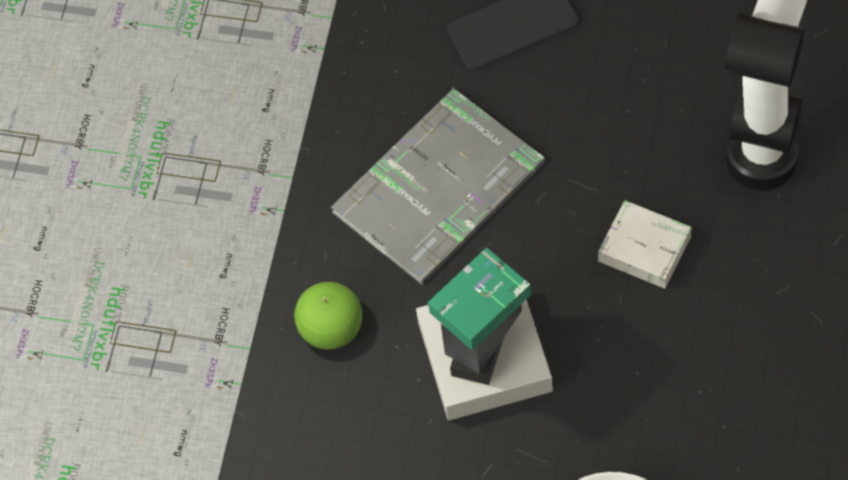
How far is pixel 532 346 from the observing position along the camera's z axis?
2.767m

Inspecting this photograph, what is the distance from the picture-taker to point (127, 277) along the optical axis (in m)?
3.658

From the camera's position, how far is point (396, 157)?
2.919 metres

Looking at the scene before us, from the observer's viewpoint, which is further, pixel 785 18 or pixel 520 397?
pixel 520 397

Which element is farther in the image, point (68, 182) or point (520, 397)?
point (68, 182)

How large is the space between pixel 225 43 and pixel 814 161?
1.226 metres

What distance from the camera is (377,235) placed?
2.874 metres

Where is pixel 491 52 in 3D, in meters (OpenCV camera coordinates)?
(0.081, -0.225, 2.982)

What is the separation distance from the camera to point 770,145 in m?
2.798

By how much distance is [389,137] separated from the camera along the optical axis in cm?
294.7

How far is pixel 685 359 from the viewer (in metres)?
2.790

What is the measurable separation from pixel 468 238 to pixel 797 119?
1.311 ft

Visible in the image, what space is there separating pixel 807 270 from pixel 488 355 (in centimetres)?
39.2

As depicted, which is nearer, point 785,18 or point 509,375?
point 785,18

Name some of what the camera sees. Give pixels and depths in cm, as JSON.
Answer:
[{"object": "book", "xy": [437, 186], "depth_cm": 289.8}]

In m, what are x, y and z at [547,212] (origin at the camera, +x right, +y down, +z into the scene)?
(0.143, -0.032, 2.887)

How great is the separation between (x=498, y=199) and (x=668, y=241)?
205mm

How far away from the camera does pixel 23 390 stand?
3.585 metres
